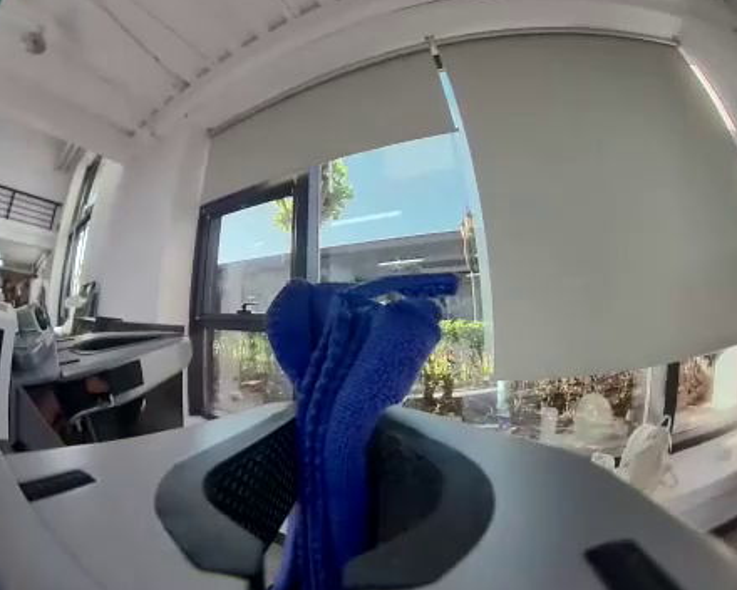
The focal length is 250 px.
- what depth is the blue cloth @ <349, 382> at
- The camera is 3.5 in from the blue cloth @ <349, 382>.
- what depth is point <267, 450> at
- The camera is 3.0 in from point <267, 450>.
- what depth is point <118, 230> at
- The camera is 63.4 in from point <118, 230>.
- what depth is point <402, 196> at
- The camera is 51.1 in from point <402, 196>.
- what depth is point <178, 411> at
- The camera is 35.7 in from point <178, 411>.
